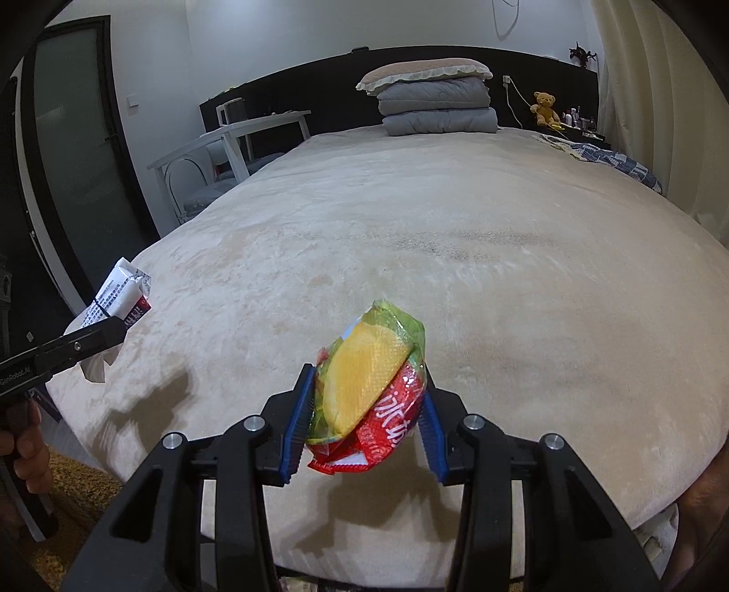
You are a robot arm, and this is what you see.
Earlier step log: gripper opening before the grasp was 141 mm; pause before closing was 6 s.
**Question:** Need to know if the point at (372, 371) is further from the camera than the point at (470, 441).
**Answer:** Yep

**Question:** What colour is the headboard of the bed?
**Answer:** Black.

**Question:** Measure the straight-line distance from the point at (372, 371) to the snack wrapper at (369, 387). Roughly is fine. Don't use digits.
**Answer:** Five millimetres

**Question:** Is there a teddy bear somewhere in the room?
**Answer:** Yes, there is a teddy bear in the room.

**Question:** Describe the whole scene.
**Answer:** A gripper holds a crumpled, colourful wrapper above a large bed with a pale cover. Folded bedding is stacked by the dark headboard, with a white table to the left and a curtain to the right. Another gripper-like tool at the left edge, with a hand near it, holds a mostly white wrapper.

**Question:** For this photo, is the point at (274, 312) or the snack wrapper at (369, 387) closer to the camera?
**Answer:** The snack wrapper at (369, 387)

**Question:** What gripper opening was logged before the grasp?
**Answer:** The logged gripper opening before the grasp was 141 mm.

